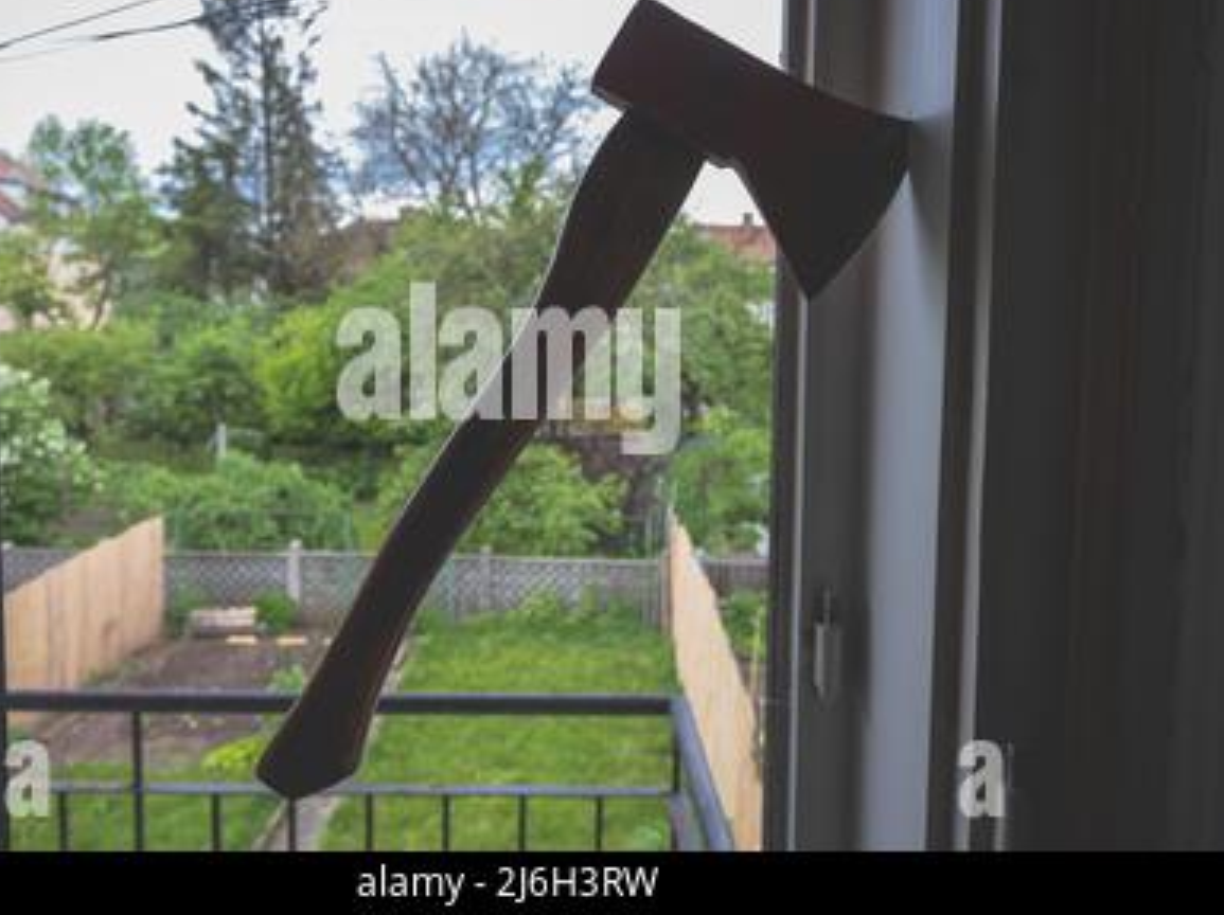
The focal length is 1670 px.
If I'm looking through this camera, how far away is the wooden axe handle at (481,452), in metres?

0.750 m

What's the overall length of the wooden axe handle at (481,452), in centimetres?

34.3 cm

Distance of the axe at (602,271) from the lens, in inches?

29.5 in

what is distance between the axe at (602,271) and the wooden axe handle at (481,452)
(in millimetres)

97 mm

